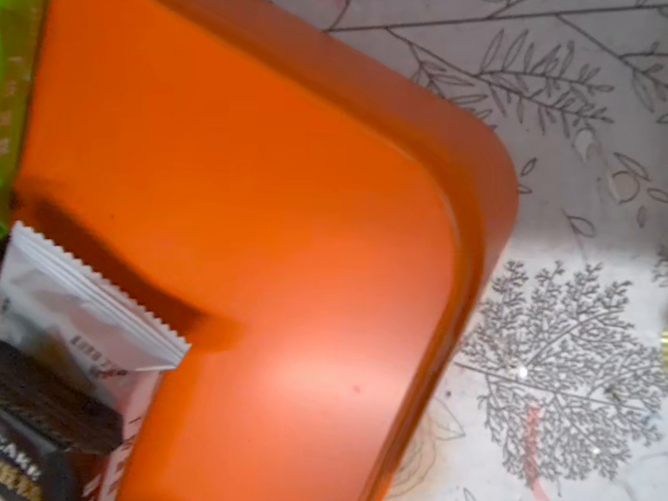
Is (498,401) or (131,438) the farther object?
(131,438)

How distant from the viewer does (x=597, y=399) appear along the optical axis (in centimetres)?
14.5

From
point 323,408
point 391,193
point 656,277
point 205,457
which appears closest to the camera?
point 656,277

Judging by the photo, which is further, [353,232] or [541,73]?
[353,232]

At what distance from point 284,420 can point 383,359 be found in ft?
0.125

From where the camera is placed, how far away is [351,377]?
17.2cm

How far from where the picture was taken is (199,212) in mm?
179

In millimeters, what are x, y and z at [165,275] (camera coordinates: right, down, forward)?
(-46, 7, 189)

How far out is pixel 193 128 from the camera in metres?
0.173

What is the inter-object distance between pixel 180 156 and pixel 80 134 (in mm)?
31

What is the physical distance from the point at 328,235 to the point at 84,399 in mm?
78

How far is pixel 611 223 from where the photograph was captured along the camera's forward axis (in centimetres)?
13.3

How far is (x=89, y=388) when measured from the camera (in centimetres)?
18.3

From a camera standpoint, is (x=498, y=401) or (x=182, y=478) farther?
(x=182, y=478)

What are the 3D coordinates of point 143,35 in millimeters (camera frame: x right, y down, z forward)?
(-47, -53, 172)

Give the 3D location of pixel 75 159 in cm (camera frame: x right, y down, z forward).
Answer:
(-6.9, -2.4, 19.1)

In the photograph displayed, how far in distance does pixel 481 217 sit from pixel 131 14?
0.121 meters

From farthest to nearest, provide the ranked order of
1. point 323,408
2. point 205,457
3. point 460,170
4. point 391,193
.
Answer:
point 205,457 → point 323,408 → point 391,193 → point 460,170

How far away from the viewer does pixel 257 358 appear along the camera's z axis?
0.183 meters

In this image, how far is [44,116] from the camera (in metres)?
0.191

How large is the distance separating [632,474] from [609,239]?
0.064 m

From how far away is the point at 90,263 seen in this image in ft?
0.650

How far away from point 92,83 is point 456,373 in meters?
0.125
